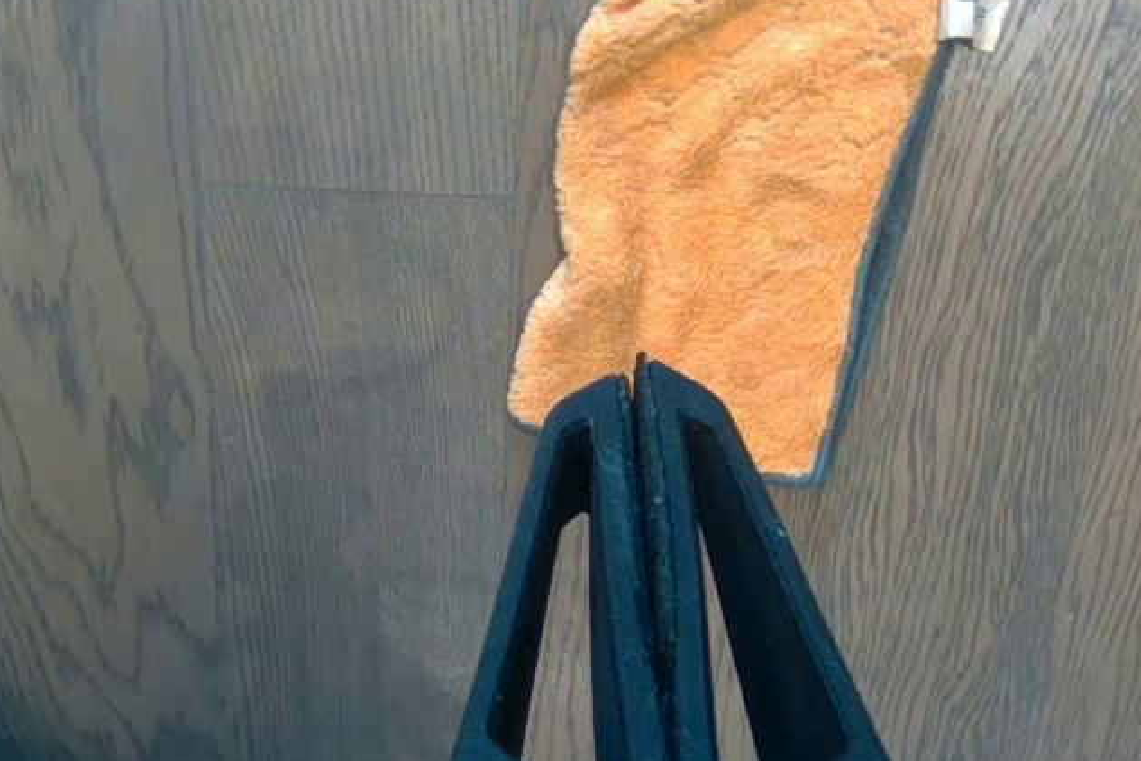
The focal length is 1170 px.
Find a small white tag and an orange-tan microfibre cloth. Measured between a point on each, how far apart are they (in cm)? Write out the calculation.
Small white tag: pixel (972, 15), depth ≈ 41.8 cm
Orange-tan microfibre cloth: pixel (756, 47), depth ≈ 43.2 cm
Difference across the image ≈ 7.6 cm
Depth difference = 43.2 - 41.8 = 1.4 cm
Straight-line distance = sqrt(difference across the image^2 + depth difference^2) = sqrt(7.6^2 + 1.4^2) = 7.7 cm
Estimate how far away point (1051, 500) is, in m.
0.502
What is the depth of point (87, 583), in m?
0.532
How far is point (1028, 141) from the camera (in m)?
0.450
